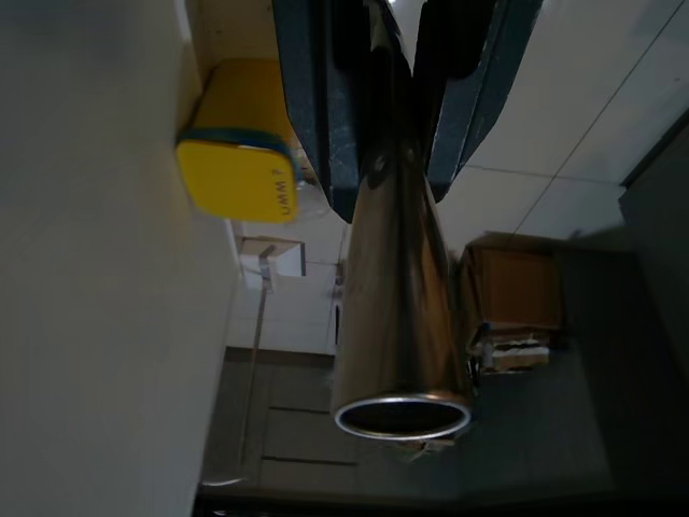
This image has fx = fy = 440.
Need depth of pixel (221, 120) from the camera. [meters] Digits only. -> 0.845
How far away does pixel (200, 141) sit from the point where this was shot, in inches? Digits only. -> 32.0
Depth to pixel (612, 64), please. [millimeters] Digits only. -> 875
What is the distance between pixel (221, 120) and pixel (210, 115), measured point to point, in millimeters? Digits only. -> 25
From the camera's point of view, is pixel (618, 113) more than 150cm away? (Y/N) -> N
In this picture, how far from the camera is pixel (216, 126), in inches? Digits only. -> 32.9
